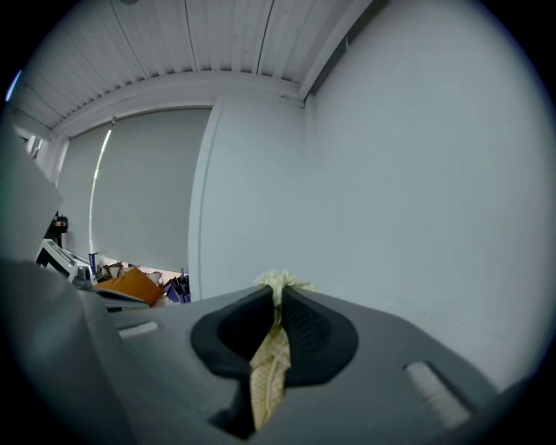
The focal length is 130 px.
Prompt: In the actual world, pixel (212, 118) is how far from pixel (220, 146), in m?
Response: 0.354 metres

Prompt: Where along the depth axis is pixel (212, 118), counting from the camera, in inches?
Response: 38.8 inches

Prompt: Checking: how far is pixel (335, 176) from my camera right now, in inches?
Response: 32.8 inches

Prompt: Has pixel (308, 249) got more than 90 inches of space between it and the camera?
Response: No

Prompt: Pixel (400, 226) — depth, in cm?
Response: 41.4 centimetres

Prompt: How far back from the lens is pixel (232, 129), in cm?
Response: 102.3 centimetres

